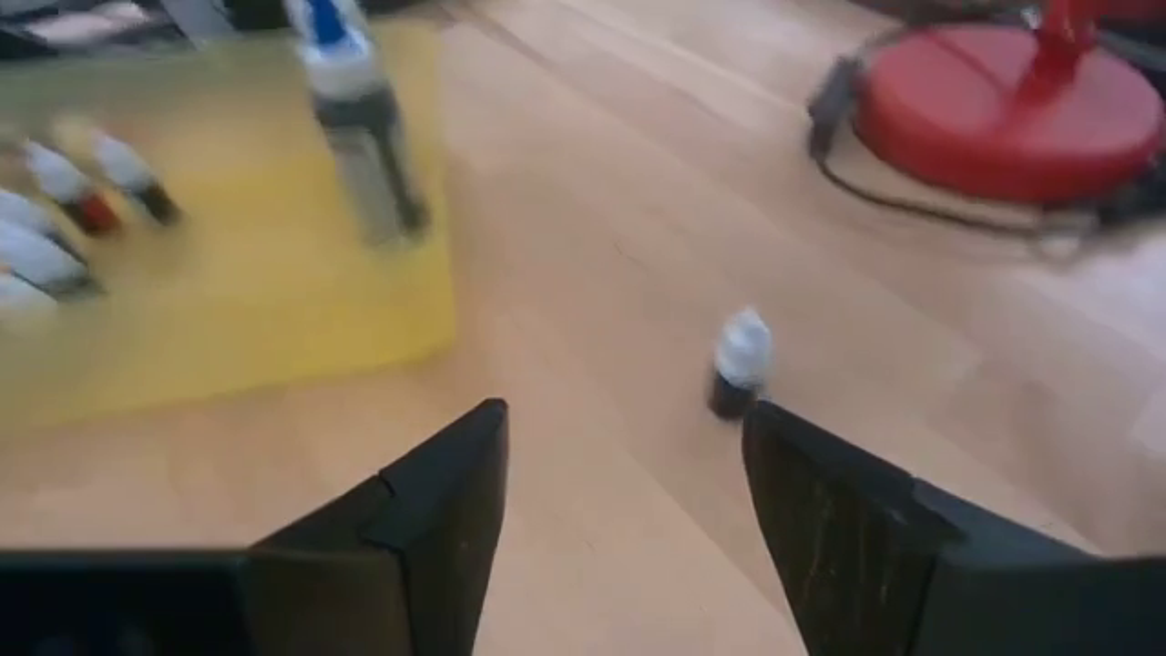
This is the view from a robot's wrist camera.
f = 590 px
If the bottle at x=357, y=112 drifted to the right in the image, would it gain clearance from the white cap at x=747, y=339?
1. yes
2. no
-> 2.
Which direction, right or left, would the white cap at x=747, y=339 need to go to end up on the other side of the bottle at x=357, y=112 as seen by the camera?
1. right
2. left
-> 2.
